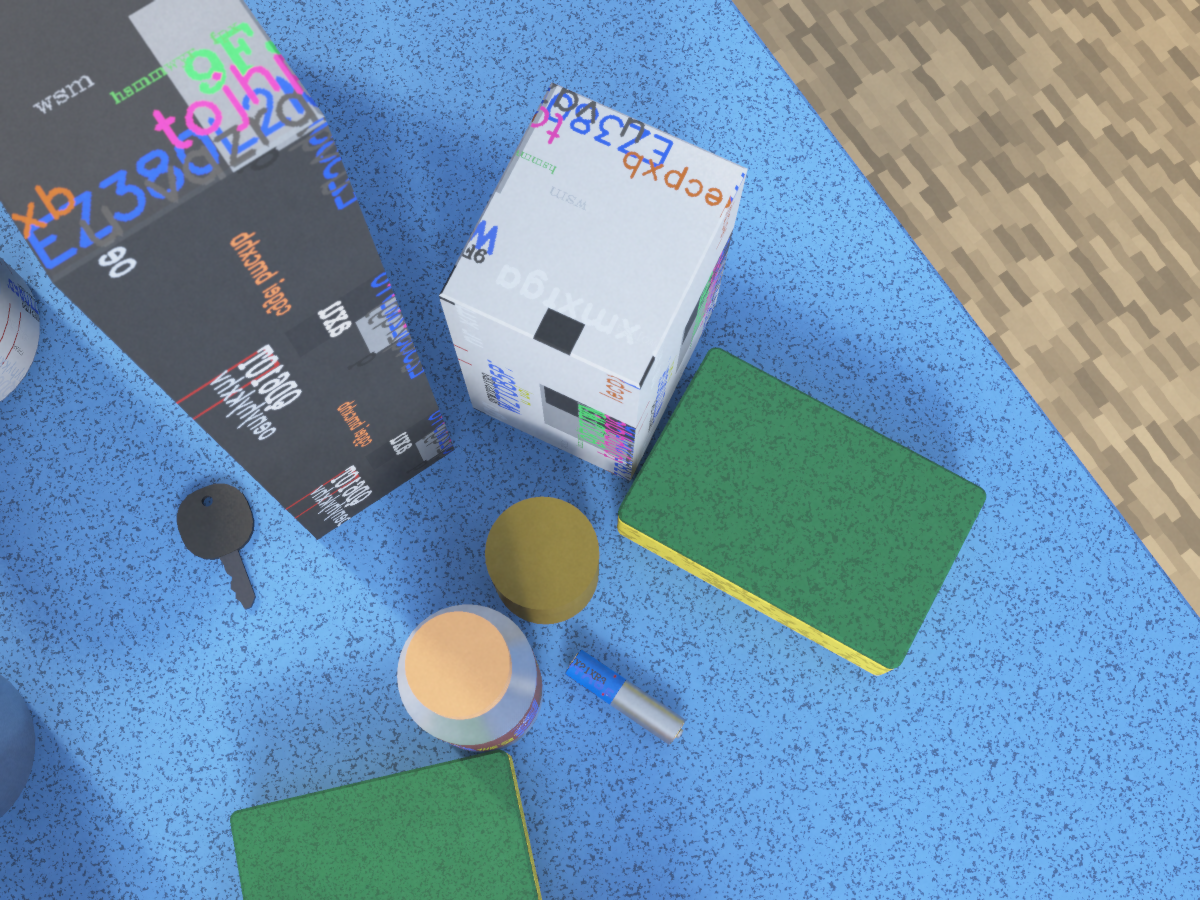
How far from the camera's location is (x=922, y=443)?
0.56m

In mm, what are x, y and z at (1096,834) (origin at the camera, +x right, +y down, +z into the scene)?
(171, 133, 527)

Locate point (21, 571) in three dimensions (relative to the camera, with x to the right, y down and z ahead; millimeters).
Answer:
(-207, 43, 547)

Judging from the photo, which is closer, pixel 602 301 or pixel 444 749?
pixel 602 301

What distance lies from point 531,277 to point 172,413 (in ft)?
0.61

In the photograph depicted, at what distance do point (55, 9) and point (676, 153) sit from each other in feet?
0.65

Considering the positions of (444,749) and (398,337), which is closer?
(398,337)

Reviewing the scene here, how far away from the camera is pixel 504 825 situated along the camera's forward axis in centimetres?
49.7

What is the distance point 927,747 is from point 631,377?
0.19 metres

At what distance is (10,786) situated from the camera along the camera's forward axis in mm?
507

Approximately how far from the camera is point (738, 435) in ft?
1.73

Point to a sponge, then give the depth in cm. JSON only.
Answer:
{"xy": [800, 512], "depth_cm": 52.0}

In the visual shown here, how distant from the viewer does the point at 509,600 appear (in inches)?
19.94

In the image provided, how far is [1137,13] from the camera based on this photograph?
4.997 feet

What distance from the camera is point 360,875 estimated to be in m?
0.49

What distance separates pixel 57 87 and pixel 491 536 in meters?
0.25

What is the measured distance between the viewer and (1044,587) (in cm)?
54.7

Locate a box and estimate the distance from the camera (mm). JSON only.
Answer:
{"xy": [215, 240], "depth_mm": 305}

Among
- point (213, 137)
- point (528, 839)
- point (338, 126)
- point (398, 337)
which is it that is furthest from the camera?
point (338, 126)
